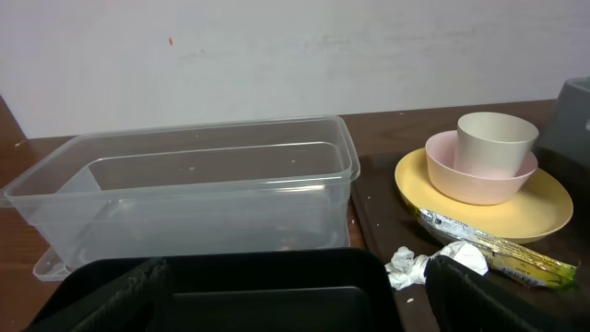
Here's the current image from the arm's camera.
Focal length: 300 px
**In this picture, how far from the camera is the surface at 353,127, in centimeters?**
Roughly 55.3 centimeters.

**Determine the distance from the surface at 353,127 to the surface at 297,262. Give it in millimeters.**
Roughly 347 millimeters.

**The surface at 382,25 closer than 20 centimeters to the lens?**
No.

